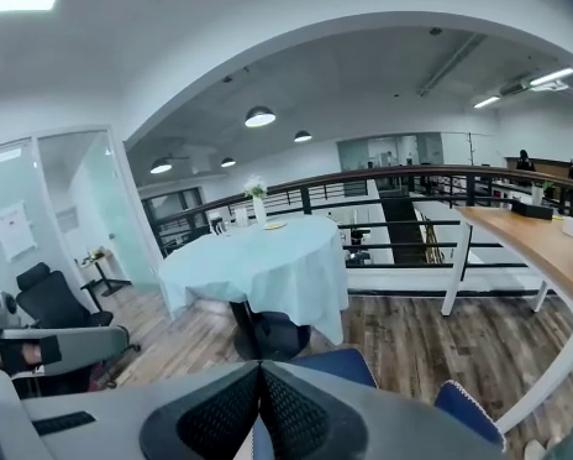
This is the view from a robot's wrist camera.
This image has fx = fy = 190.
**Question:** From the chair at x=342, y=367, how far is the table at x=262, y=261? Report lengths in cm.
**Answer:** approx 46.4cm

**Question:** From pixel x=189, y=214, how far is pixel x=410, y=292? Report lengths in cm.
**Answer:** approx 233.3cm

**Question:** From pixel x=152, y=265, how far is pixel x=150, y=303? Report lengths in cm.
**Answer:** approx 52.8cm

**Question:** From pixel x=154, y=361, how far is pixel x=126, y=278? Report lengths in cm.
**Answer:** approx 263.0cm

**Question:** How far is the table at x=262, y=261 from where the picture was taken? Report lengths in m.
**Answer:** Roughly 0.648m.

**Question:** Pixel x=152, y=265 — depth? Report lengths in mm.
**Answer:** Maybe 2094mm.

